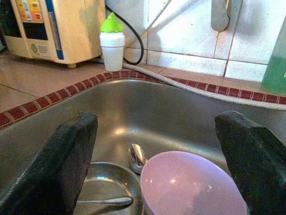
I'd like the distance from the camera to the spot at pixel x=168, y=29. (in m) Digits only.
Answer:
0.407
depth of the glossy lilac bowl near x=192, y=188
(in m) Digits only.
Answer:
0.283
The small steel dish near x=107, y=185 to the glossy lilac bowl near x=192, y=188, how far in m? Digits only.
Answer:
0.138
